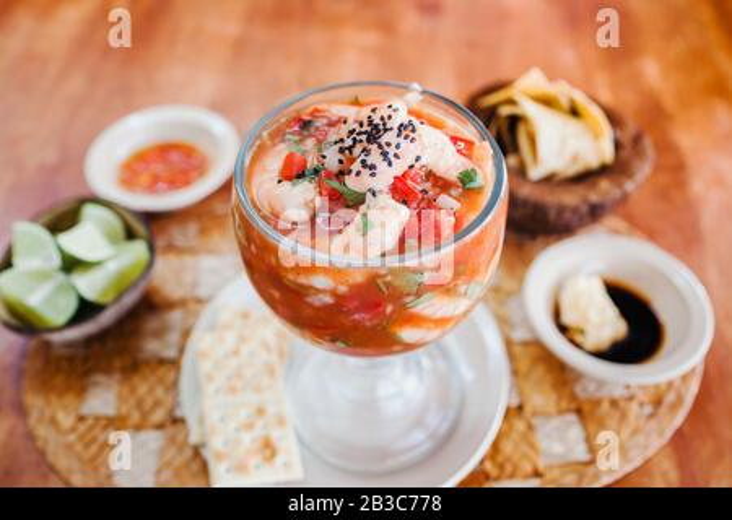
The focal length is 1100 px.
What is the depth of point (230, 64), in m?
0.762
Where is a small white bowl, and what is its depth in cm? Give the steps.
Location: (640, 275)
Edge pixels: (529, 268), (711, 337)
Size in the image = sqrt((711 - 529)^2 + (337 - 268)^2) = 195 px
Real size ≈ 10.3 cm
Distance from the camera = focal length * real size / size in the image = 1100 * 10.3 / 195 = 58.1 cm
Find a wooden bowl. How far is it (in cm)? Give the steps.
Location: (579, 189)
Edge pixels: (509, 189), (649, 169)
Size in the image = sqrt((649 - 509)^2 + (189 - 169)^2) = 141 px
Real size ≈ 7.8 cm
Distance from the camera = focal length * real size / size in the image = 1100 * 7.8 / 141 = 60.9 cm
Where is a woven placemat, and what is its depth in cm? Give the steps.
Location: (155, 338)
Edge pixels: (28, 368), (692, 402)
Size in the image = sqrt((692 - 28)^2 + (402 - 368)^2) = 665 px
Real size ≈ 34.0 cm
Distance from the camera = focal length * real size / size in the image = 1100 * 34.0 / 665 = 56.2 cm
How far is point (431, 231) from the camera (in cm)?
44.5
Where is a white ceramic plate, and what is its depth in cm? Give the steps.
Location: (440, 463)
Edge pixels: (183, 372), (501, 415)
Size in the image = sqrt((501 - 183)^2 + (415 - 372)^2) = 321 px
Real size ≈ 16.3 cm
Distance from the camera = focal length * real size / size in the image = 1100 * 16.3 / 321 = 55.9 cm
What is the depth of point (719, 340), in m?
0.590
